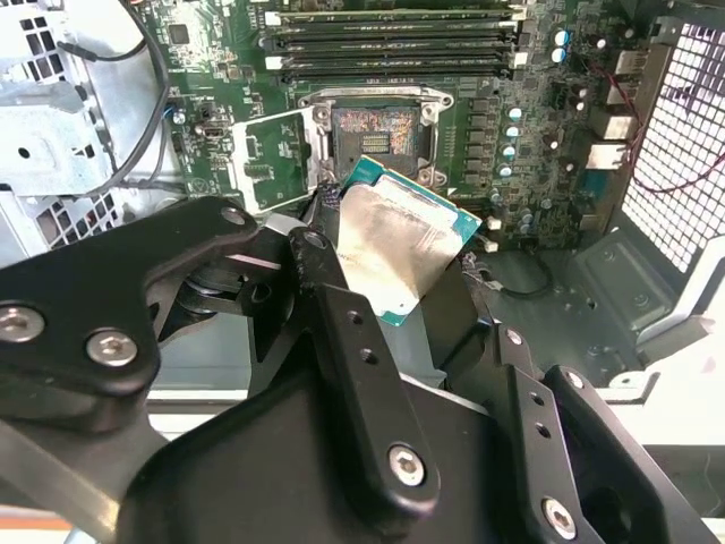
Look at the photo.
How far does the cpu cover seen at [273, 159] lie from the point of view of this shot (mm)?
322 millimetres

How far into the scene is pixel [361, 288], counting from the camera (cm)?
15.6 centimetres

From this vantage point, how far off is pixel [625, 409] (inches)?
9.7 inches

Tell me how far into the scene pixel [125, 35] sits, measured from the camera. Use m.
0.288 metres

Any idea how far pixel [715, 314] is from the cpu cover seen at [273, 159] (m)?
0.280 metres

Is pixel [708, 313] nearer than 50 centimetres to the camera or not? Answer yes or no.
yes

